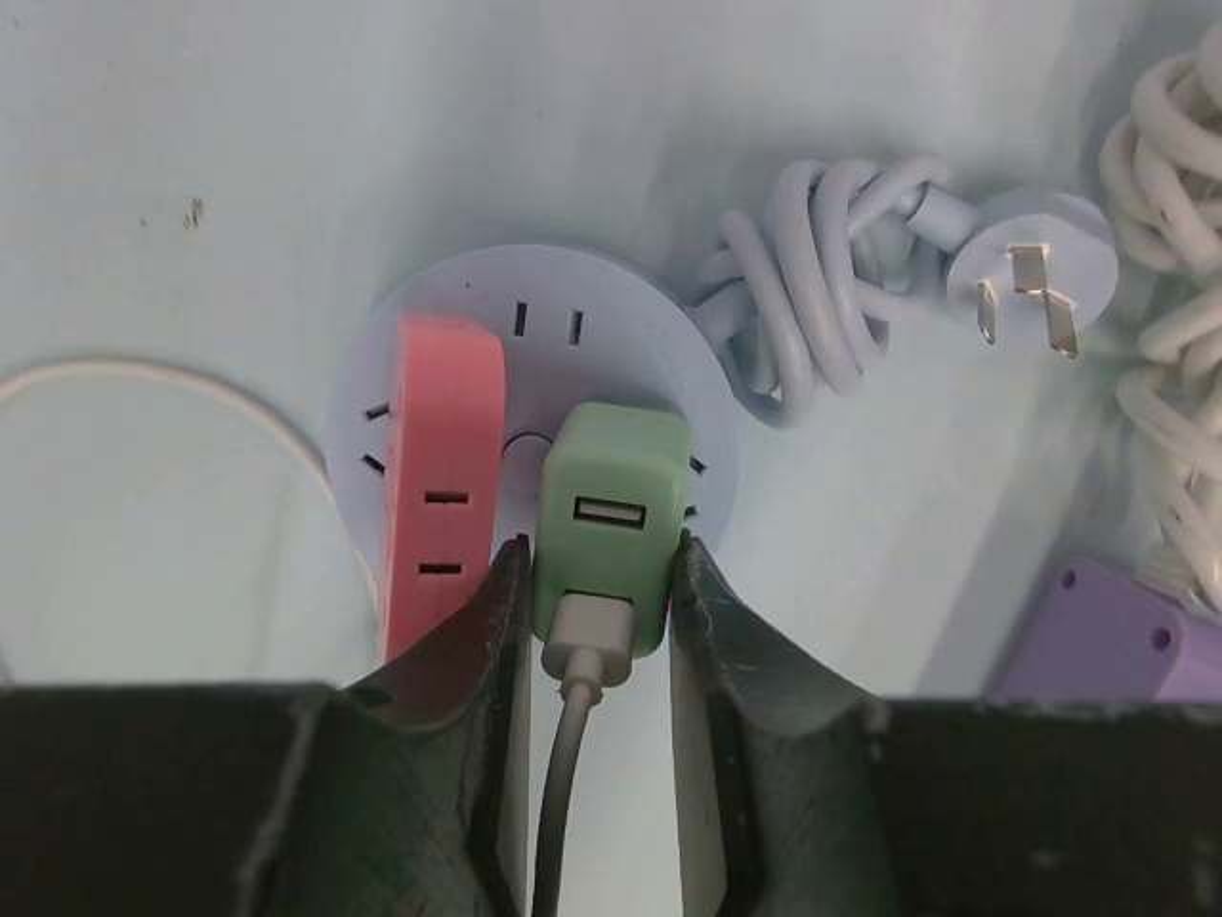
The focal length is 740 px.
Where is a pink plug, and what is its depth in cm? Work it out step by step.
Position in the image: (447, 409)
Opposite edges: (389, 486), (495, 494)
Span in the image = √((495 - 389)² + (494 - 486)²) = 106 px
True span ≈ 1.8 cm
Depth = focal length · true span / span in the image = 740 · 1.8 / 106 = 12.6 cm
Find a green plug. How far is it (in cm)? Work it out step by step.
Position in the image: (613, 501)
Opposite edges: (538, 518), (678, 537)
Span in the image = √((678 - 538)² + (537 - 518)²) = 141 px
True span ≈ 2.5 cm
Depth = focal length · true span / span in the image = 740 · 2.5 / 141 = 13.1 cm
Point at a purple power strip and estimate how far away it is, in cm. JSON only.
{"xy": [1104, 639], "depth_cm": 18.1}
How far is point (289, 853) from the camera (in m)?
0.037
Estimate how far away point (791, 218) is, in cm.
16.4
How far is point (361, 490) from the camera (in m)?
0.165
